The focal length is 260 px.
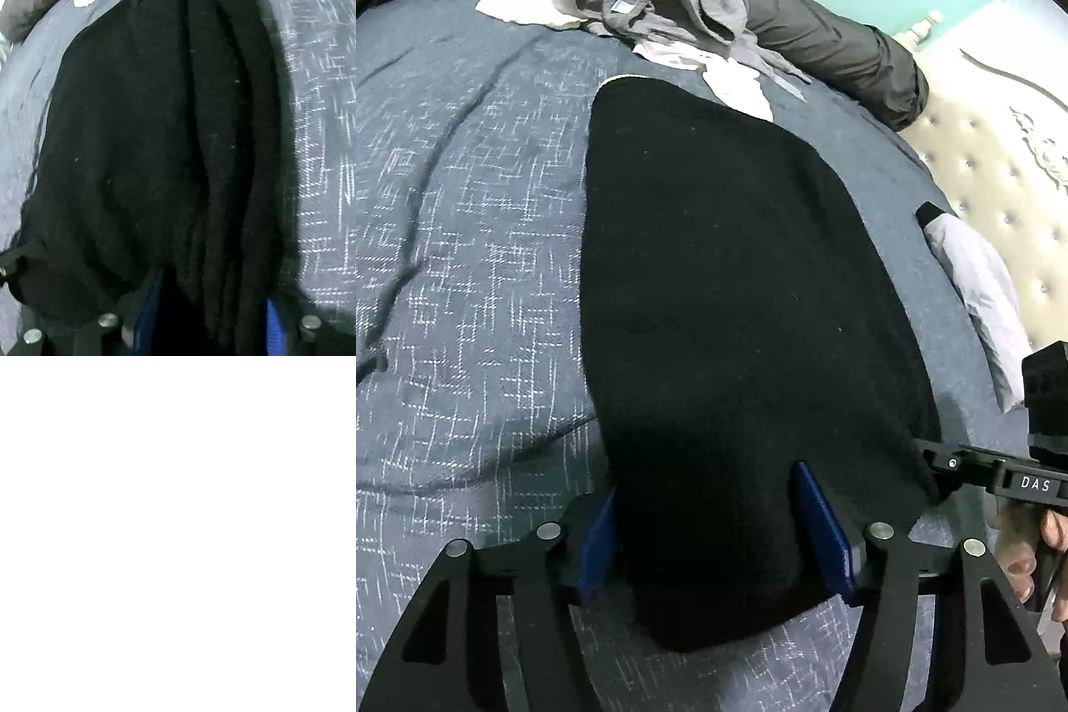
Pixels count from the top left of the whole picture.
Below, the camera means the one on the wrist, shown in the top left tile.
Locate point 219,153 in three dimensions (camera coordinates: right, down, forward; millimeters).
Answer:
(18, -11, 110)

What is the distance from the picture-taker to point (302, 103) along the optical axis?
0.398 feet

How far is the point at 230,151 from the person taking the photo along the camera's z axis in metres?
0.11

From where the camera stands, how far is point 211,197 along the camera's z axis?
109mm

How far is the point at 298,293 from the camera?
0.09 metres

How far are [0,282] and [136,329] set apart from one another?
5.56 inches

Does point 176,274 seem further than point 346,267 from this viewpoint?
Yes

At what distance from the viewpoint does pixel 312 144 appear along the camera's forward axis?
111 mm

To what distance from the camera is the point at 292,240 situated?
0.10 meters

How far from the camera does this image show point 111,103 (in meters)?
0.16

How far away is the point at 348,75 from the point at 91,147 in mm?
158

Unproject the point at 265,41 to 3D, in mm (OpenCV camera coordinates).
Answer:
(46, -79, 125)

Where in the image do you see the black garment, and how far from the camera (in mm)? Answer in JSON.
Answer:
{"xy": [146, 128], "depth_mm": 137}

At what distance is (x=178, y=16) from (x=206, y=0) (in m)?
0.02

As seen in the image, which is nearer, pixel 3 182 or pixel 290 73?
pixel 290 73

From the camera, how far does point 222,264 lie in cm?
9.9

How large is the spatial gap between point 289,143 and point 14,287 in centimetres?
21.2

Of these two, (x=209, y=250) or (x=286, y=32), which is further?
(x=286, y=32)
